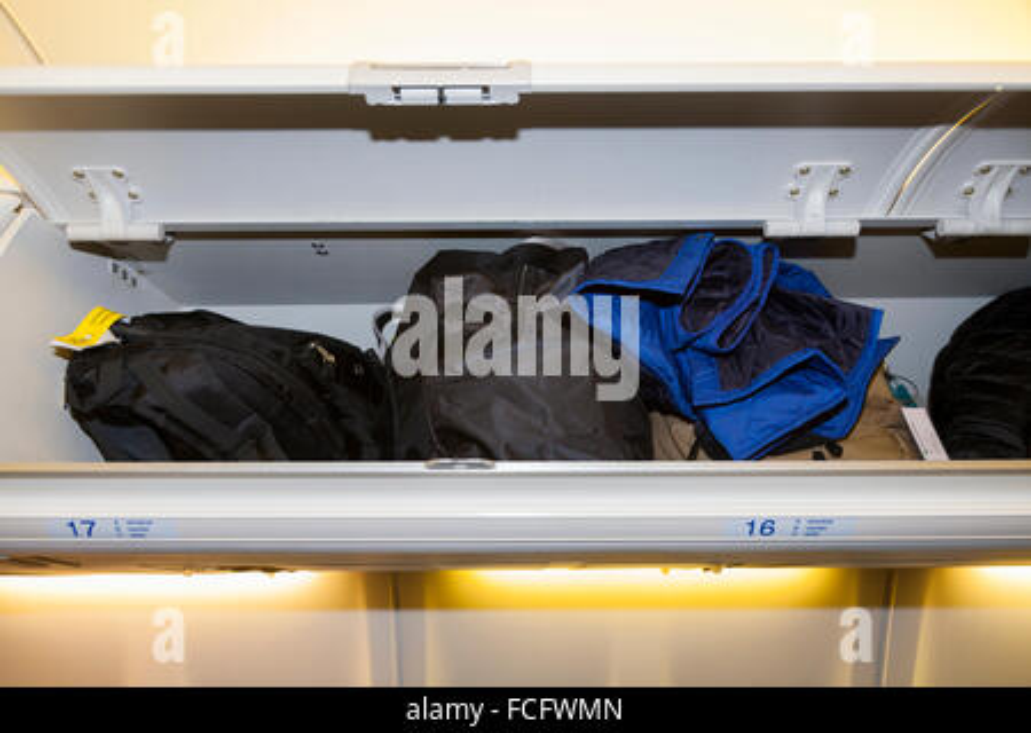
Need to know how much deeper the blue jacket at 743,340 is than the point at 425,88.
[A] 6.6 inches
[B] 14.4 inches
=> A
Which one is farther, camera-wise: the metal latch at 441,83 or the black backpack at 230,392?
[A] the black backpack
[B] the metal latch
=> A
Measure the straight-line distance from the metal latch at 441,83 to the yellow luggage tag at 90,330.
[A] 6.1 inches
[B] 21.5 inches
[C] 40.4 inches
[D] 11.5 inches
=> B
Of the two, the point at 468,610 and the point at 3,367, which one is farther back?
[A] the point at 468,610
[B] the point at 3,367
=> A
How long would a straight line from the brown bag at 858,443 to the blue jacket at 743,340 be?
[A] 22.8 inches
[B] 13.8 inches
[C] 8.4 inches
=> C
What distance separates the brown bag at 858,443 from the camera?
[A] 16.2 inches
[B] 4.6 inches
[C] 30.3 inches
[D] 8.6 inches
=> C
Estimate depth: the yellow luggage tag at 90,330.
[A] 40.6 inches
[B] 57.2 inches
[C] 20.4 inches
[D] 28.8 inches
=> D
